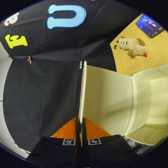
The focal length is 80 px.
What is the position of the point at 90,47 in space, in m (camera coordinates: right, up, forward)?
(0.079, 0.490, 0.800)

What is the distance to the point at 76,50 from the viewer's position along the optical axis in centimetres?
85.0

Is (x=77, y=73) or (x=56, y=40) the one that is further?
(x=77, y=73)

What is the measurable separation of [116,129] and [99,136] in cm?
16.3

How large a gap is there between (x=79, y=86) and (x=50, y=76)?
1.235 ft

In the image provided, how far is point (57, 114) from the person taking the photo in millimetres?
748

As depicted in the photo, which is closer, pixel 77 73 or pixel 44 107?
pixel 44 107

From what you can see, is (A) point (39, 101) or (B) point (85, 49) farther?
(B) point (85, 49)

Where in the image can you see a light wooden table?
(164, 58)

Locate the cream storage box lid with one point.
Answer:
[82,93]

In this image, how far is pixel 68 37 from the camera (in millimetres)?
630

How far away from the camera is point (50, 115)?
2.374 ft

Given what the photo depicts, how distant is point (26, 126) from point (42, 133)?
0.708 ft

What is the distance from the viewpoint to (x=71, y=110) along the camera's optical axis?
79.4 cm

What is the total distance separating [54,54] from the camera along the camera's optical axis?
88.7 cm

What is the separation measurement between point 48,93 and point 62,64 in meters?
0.456

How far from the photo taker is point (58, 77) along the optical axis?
33.93 inches

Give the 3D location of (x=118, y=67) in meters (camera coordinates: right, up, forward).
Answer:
(0.289, 0.160, 0.575)

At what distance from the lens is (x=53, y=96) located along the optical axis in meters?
0.791

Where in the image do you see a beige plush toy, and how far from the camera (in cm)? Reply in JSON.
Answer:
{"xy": [133, 46], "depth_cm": 32.2}
